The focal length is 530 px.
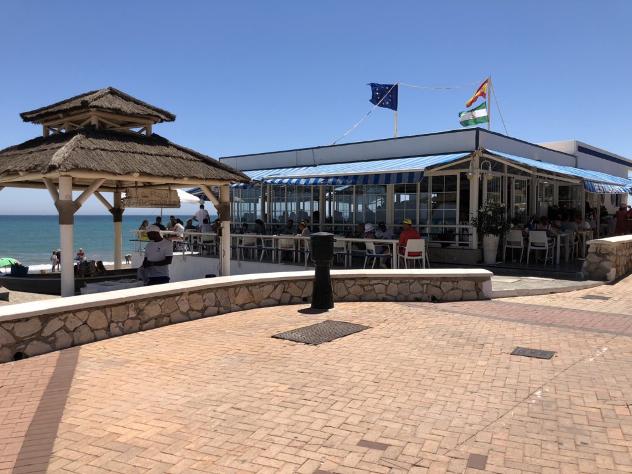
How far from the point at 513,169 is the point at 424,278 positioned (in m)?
8.28

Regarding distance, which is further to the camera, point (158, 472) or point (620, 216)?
point (620, 216)

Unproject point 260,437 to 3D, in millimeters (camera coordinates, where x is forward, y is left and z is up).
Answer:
(3900, 414, -1485)

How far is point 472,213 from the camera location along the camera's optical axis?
1334 centimetres

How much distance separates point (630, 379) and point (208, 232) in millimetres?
13680

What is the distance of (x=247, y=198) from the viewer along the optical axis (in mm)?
20734

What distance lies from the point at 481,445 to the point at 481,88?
15.4 m

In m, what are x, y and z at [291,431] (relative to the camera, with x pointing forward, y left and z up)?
(4.00, 0.19, -1.48)

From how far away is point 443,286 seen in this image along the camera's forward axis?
9359 millimetres

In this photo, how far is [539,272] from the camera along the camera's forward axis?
477 inches

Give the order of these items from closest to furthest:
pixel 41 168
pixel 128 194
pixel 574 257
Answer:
1. pixel 41 168
2. pixel 128 194
3. pixel 574 257

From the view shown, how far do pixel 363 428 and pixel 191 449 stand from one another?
1291 mm

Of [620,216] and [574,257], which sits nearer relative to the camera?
[574,257]

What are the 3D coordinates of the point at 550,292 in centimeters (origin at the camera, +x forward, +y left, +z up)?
(1025, -458, -108)

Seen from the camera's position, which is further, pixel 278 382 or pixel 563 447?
pixel 278 382

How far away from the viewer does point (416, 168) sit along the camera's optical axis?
11852 millimetres

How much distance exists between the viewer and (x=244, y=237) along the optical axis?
15969 mm

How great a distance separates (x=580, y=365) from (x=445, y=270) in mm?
4100

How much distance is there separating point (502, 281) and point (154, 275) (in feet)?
22.8

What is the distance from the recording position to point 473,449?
3678 mm

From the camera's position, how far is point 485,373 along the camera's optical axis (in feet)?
17.5

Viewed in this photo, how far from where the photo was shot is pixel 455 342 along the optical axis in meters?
6.55

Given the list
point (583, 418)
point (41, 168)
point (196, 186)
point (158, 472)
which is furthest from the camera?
point (196, 186)
